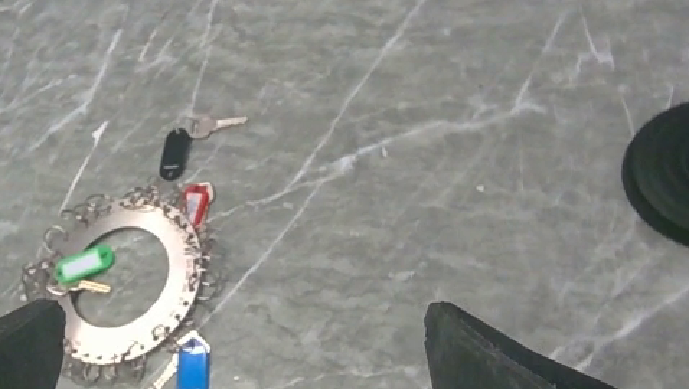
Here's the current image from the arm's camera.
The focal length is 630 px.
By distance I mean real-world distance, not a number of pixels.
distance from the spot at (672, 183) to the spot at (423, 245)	16.1 centimeters
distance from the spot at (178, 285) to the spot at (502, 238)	23.6 centimeters
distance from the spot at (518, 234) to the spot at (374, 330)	11.8 centimeters
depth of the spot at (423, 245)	44.9 centimeters
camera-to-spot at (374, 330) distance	42.5 centimeters
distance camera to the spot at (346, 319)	43.1 centimeters
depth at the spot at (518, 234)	44.2 centimeters
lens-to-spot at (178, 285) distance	46.0 centimeters
